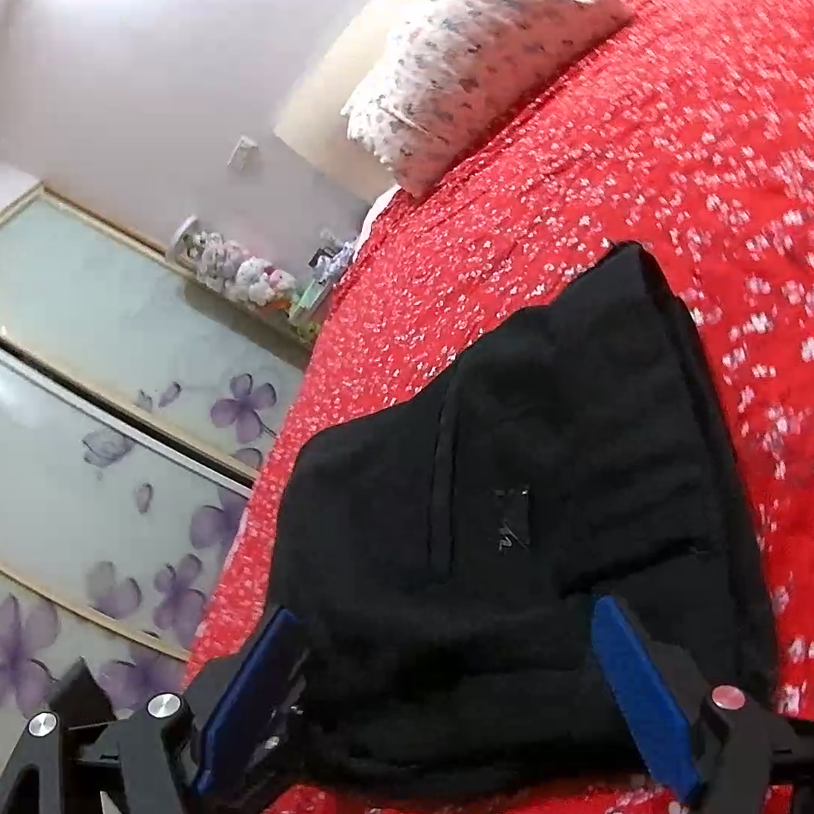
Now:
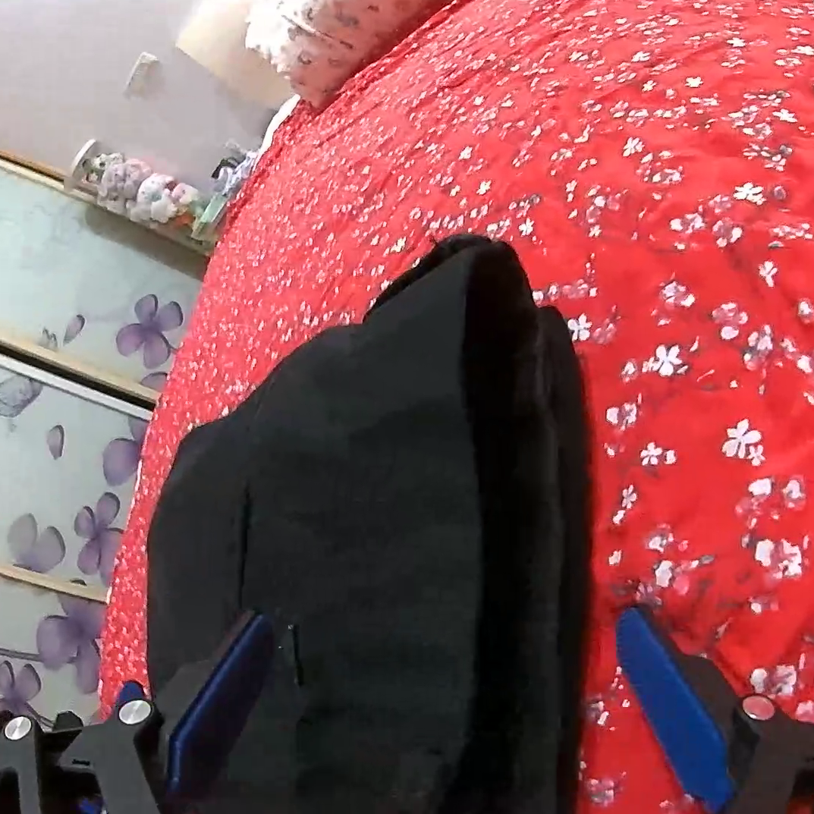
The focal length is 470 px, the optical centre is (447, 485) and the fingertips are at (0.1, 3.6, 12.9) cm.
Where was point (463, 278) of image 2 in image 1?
[638, 265]
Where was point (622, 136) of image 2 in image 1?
[704, 195]
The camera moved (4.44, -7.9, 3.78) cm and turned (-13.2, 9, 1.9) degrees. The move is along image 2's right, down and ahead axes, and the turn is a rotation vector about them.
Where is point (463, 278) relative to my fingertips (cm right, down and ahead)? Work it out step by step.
Match in image 1: (638, 265)
Lens distortion: too large to triangulate
Estimated depth ≈ 13.0 cm
Right of the camera ≈ 0.5 cm
Down from the camera ≈ -6.2 cm
Offset = (right, down, depth) - fingertips = (0.5, -6.2, 13.0) - (0.1, 3.6, 12.9) = (0.4, -9.8, 0.1) cm
Would closing now pinch that exact spot? no
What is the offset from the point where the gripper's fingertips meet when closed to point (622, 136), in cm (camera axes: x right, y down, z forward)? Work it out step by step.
Match in image 1: (704, 195)
Lens distortion: too large to triangulate
Estimated depth ≈ 16.1 cm
Right of the camera ≈ 8.1 cm
Down from the camera ≈ -16.1 cm
Offset = (right, down, depth) - fingertips = (8.1, -16.1, 16.1) - (0.1, 3.6, 12.9) = (8.0, -19.7, 3.2) cm
Would closing now pinch that exact spot? no
